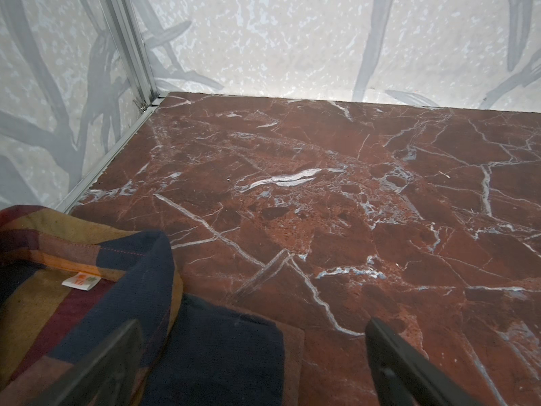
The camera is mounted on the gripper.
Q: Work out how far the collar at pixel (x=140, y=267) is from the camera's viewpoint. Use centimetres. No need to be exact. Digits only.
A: 13
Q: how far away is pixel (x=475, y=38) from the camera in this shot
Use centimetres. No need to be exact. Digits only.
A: 35
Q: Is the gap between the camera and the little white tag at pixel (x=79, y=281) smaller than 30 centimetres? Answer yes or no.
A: yes
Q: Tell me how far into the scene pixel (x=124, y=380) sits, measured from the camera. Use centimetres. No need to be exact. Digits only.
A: 8
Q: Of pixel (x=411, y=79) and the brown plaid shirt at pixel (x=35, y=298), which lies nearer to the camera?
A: brown plaid shirt at pixel (x=35, y=298)
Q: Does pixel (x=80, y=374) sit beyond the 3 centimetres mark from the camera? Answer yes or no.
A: yes
